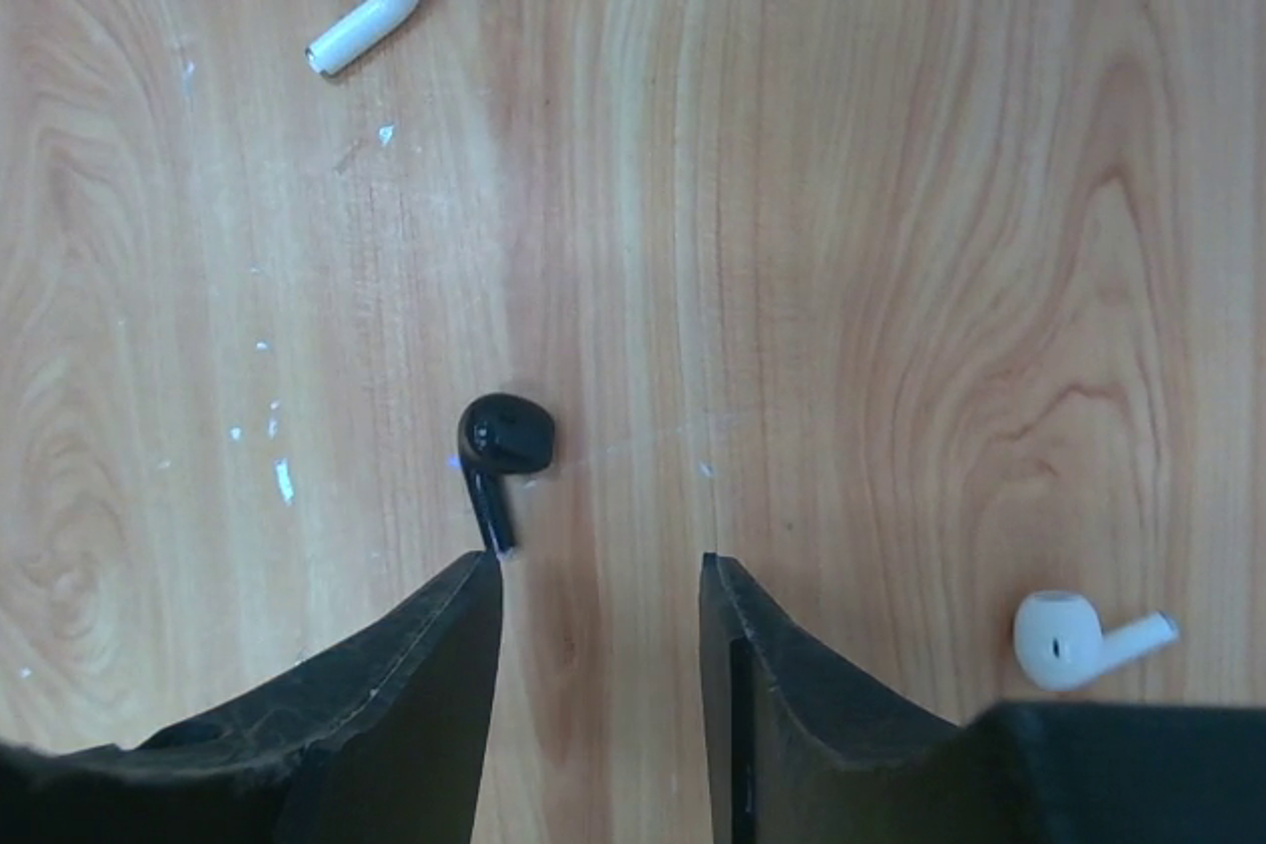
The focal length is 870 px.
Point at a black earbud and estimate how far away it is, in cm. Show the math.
Position in the image: (505, 437)
Edges: (475, 511), (524, 398)
Size in the image = √((524 - 475)² + (511 - 398)²) = 123 px
Real size ≈ 2.4 cm
Depth = focal length × real size / size in the image = 870 × 2.4 / 123 = 17.0 cm
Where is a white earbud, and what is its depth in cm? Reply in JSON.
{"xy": [1062, 644], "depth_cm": 16.4}
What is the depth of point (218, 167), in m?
0.166
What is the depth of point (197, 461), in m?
0.171
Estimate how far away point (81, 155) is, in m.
0.166
